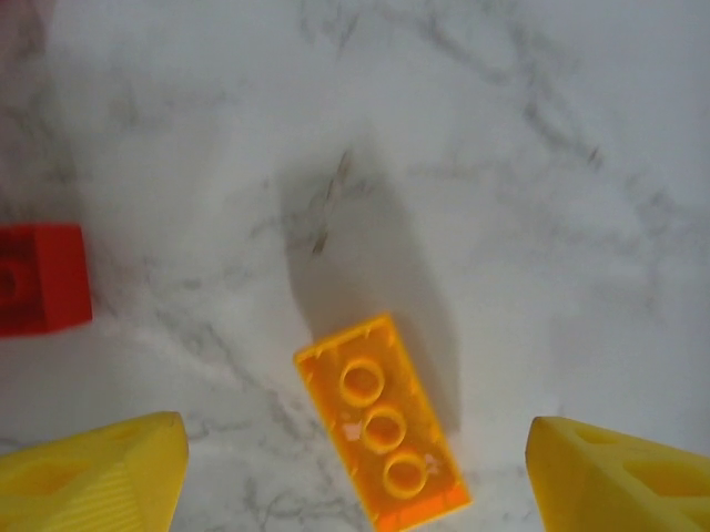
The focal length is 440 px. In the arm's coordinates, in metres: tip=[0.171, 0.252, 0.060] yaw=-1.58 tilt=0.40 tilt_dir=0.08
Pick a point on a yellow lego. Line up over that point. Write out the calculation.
Yellow lego: at (383, 426)
Going straight down, the gripper lands at: (363, 384)
Offset right in the image ≈ 0.006 m
Offset up in the image ≈ -0.013 m
Image right, in the arm's axes = (cos(yaw), sin(yaw)) = (cos(-1.58), sin(-1.58)) = (-0.009, -1.000)
Image up, in the arm's axes = (-sin(yaw), cos(yaw)) = (1.000, -0.009)
Move = offset right × image right + offset up × image up = 0.006 × (-0.009, -1.000) + (-0.013) × (1.000, -0.009) = (-0.013, -0.006) m
New position = tip + move = (0.171, 0.252) + (-0.013, -0.006) = (0.158, 0.246) m
Length of the move = √((-0.013)² + (-0.006)²) = 0.014 m
Lined up already (within 0.02 m)? 0.014 < 0.02, so yes
